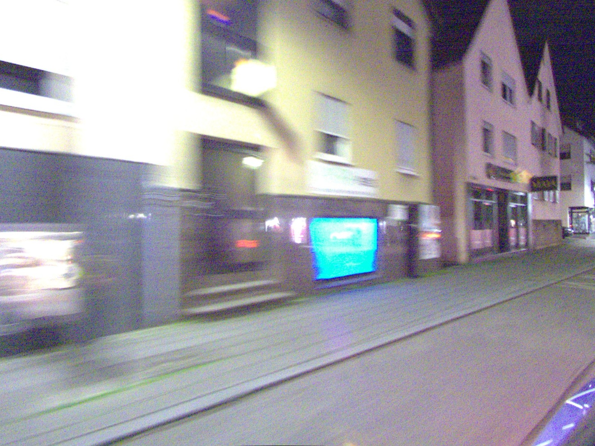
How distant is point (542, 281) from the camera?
9.48 metres

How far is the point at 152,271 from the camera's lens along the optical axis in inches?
202

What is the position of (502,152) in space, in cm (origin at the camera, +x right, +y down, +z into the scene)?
(899, -298, 1655)

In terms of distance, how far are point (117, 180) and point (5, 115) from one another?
53.3 inches

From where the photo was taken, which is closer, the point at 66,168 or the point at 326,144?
the point at 66,168

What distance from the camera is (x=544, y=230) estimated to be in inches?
840

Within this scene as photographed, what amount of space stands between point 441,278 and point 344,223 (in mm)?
3044

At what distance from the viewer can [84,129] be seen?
4.61 m

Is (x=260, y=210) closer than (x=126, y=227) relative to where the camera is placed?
No

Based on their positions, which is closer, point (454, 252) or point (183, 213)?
point (183, 213)

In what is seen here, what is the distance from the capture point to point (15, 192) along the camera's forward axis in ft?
13.1

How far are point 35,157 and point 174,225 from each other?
1897 mm

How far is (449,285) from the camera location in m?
8.78

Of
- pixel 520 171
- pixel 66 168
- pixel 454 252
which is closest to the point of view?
pixel 66 168

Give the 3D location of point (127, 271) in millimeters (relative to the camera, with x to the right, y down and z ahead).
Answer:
(-2286, 626, 4864)

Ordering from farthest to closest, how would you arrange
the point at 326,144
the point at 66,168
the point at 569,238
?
the point at 569,238
the point at 326,144
the point at 66,168

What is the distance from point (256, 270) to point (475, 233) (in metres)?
10.8

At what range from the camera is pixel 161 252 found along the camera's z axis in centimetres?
520

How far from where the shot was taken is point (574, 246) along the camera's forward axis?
22.2 m

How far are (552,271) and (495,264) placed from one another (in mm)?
1957

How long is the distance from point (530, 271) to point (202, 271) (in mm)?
9907

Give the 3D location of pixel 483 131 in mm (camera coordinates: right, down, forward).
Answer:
(7387, -3526, 15010)

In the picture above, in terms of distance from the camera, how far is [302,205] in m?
7.30
